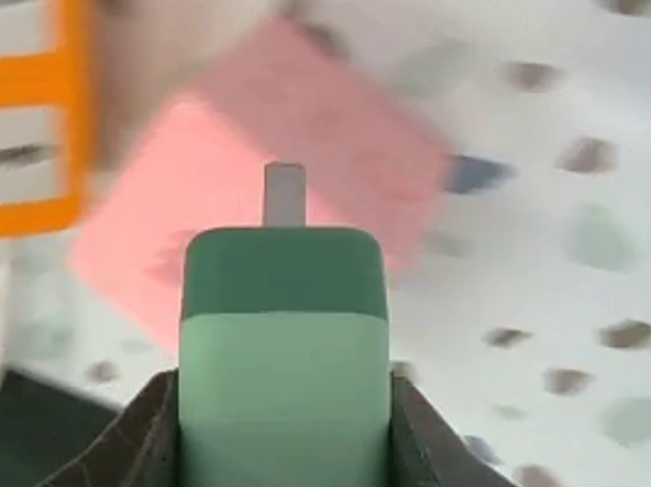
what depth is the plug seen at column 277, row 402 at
About 11.8 cm
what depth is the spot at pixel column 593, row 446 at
About 27.5 cm
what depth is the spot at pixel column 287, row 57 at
About 22.8 cm
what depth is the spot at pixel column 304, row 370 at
About 12.0 cm
